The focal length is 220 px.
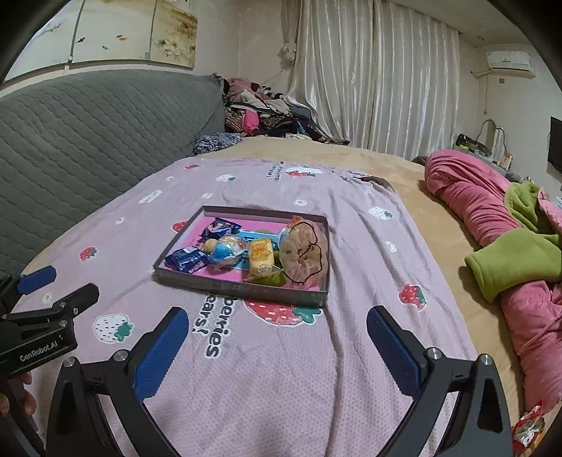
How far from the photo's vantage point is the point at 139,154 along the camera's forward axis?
0.77 metres

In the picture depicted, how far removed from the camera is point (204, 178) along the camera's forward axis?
714 millimetres

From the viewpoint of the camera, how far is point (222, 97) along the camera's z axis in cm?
147.0

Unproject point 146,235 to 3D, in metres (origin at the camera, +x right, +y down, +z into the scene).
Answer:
(-0.320, -0.025, 0.450)

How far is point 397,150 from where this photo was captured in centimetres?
227.0

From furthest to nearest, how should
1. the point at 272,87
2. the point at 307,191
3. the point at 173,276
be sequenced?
the point at 272,87 → the point at 307,191 → the point at 173,276

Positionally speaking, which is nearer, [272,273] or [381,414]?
[381,414]

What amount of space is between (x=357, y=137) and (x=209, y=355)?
2.72 m

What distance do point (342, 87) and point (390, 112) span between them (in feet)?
2.14

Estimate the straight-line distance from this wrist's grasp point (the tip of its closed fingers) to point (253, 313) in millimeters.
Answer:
199

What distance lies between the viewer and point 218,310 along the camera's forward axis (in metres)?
0.31

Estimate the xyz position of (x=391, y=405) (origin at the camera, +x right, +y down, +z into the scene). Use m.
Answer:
(0.132, 0.189, 0.176)

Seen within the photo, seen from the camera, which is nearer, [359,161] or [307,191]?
[307,191]

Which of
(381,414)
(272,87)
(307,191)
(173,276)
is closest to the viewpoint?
(381,414)

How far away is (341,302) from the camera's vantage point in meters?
0.32

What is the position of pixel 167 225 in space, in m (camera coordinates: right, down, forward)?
(-0.281, -0.051, 0.489)

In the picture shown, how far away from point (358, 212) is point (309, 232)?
10.13 inches

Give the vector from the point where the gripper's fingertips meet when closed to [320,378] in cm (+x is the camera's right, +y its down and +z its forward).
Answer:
(4.9, 12.2, 9.0)

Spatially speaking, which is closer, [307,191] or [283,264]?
[283,264]

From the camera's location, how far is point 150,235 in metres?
0.45

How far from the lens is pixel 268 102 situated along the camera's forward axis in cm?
176.8

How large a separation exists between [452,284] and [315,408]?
0.39m

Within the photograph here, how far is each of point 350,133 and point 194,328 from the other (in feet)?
8.72

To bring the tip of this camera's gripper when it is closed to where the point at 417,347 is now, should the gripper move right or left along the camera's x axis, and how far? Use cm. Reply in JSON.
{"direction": "right", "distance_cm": 5.6}

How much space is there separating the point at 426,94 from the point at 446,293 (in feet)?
9.45

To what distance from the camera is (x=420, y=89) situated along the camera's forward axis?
1.70m

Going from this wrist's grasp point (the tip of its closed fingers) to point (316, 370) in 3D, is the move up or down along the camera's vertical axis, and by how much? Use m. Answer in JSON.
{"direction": "down", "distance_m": 0.116}
